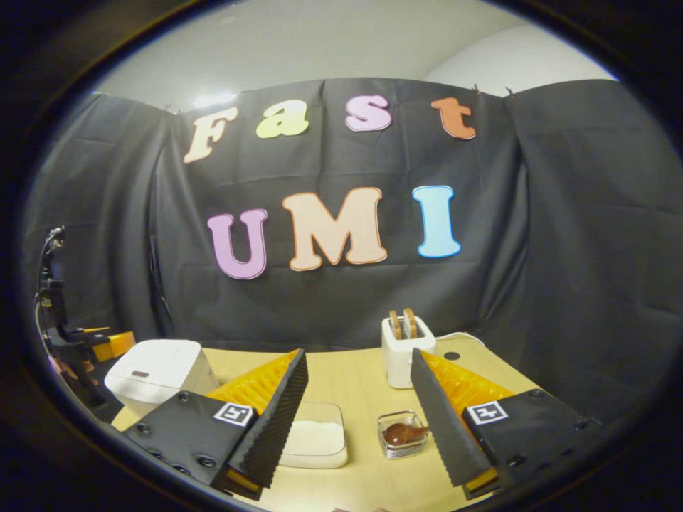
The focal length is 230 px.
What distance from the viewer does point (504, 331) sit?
2.540ft

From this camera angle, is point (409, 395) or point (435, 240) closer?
point (409, 395)

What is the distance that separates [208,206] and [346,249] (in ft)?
1.971

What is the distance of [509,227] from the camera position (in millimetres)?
778

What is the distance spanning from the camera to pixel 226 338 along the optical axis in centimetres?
84.1

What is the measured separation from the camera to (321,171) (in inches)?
32.78

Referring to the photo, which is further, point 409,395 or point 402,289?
point 402,289

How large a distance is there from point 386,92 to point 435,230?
31.76 inches

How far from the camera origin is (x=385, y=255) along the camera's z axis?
83.4 centimetres

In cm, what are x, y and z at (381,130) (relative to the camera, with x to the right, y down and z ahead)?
(15.9, -61.4, 83.4)

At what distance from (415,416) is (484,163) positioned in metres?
1.099

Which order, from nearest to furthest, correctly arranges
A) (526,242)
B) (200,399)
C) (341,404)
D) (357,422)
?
(200,399), (357,422), (341,404), (526,242)

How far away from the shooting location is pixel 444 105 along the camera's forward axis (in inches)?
31.76

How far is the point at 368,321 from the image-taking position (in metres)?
0.849

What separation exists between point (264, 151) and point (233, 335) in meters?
0.863

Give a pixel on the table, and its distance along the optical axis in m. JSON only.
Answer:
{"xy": [362, 377], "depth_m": 0.596}

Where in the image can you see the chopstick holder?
[389, 451]

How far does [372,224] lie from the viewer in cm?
83.2

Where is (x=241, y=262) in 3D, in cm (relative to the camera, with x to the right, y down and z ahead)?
(-38.4, 2.4, 81.7)
